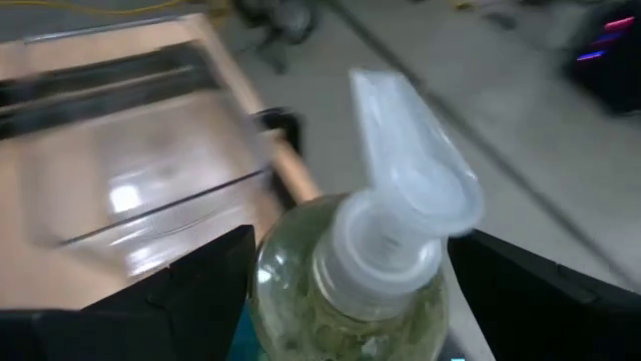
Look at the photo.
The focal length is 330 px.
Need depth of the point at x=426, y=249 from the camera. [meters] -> The point at x=426, y=249 sits about 0.073 m away.
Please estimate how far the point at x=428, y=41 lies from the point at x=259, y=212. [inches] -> It's about 90.8 in.
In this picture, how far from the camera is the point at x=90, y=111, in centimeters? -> It's 37.5 cm away.
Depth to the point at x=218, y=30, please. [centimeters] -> Roughly 199.5 cm from the viewpoint.
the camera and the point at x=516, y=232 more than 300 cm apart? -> No
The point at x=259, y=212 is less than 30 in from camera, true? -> Yes
